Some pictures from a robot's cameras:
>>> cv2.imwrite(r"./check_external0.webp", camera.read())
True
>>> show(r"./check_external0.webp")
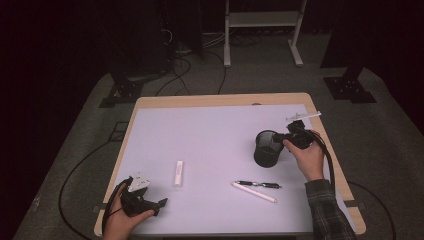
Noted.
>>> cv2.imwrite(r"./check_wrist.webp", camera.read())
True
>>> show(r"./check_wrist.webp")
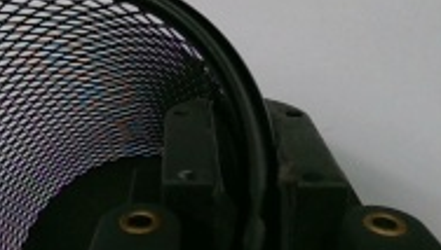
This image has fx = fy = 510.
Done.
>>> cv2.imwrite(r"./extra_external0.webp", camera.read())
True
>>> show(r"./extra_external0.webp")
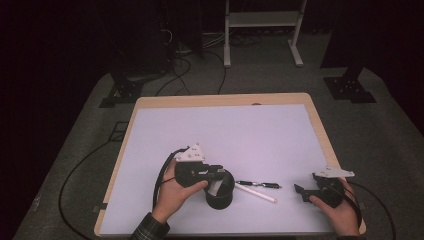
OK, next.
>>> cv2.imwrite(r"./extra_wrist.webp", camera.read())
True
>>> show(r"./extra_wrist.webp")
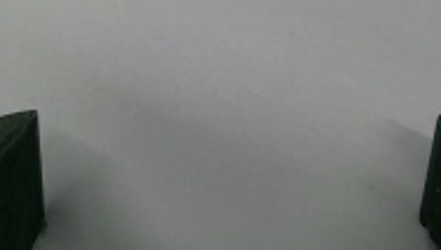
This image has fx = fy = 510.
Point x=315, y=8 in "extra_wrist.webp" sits 5.1 inches from the camera.
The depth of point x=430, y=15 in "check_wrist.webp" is 8.3 inches.
